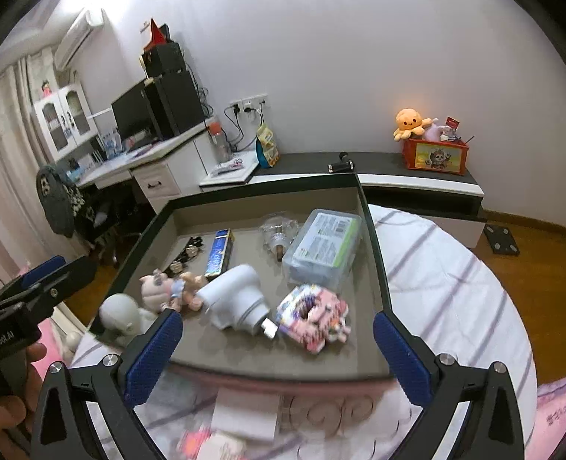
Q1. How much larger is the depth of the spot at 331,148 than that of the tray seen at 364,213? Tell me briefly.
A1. About 102.4 cm.

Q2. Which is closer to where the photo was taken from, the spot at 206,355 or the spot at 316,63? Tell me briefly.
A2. It looks like the spot at 206,355 is nearer.

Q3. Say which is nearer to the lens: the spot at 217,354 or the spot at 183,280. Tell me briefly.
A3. The spot at 217,354 is closer.

